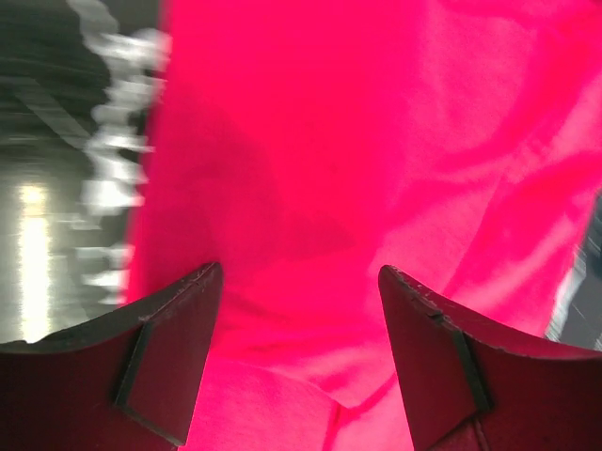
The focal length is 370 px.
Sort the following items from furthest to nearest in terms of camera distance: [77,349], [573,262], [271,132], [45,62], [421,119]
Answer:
[573,262] → [421,119] → [271,132] → [45,62] → [77,349]

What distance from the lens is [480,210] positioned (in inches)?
7.53

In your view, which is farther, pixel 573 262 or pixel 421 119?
pixel 573 262

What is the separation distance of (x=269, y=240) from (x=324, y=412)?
0.099m

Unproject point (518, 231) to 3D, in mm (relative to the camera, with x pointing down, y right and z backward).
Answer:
(1, 120, -201)

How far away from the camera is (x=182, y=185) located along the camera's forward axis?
0.460 ft

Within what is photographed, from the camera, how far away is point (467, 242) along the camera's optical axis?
0.192 meters

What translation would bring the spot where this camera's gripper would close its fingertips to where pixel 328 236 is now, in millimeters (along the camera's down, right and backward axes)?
(-16, 13, -12)

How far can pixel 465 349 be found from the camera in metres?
0.076

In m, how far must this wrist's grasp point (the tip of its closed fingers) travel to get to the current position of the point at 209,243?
0.039

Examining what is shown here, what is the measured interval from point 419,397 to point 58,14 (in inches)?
6.26

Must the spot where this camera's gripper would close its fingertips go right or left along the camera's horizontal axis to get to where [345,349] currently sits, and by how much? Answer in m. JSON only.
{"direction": "right", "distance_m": 0.023}

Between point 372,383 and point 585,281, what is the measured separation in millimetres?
158

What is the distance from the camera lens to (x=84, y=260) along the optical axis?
0.133m

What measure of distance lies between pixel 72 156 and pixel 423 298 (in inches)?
4.87

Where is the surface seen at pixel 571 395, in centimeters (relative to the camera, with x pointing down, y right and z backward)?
(2.3, 3.7, -5.0)

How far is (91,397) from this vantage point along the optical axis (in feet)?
0.204

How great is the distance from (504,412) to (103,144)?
0.136m

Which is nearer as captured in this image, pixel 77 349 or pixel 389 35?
pixel 77 349

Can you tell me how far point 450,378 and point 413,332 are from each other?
0.026 m

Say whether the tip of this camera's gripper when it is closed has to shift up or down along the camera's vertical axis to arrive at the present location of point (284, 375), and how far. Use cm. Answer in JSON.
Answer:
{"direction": "down", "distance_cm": 5.1}

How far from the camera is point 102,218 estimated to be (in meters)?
0.132

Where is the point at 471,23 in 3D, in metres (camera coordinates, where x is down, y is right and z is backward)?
(-0.093, 0.077, -0.164)

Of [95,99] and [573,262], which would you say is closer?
[95,99]

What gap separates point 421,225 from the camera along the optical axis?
0.179 m

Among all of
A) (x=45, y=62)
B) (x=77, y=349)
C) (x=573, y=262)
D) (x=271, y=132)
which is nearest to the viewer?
(x=77, y=349)

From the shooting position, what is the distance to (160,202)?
0.139 metres
